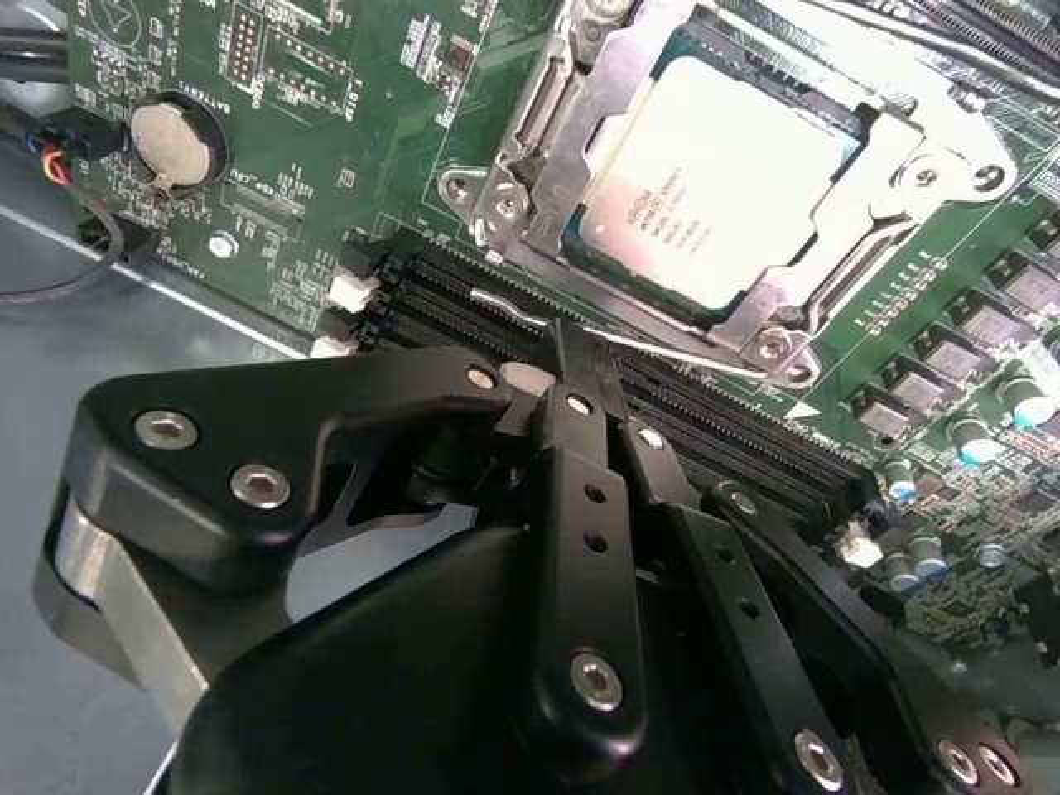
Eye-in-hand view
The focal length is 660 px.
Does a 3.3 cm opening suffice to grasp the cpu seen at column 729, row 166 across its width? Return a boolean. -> False
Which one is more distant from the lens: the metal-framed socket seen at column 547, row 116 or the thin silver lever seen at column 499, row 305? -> The thin silver lever.
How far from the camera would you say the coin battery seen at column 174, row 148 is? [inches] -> 6.2 in.
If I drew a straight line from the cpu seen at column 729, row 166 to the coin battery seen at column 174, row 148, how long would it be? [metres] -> 0.129 m.
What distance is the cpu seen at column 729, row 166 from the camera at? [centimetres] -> 13.1 cm.
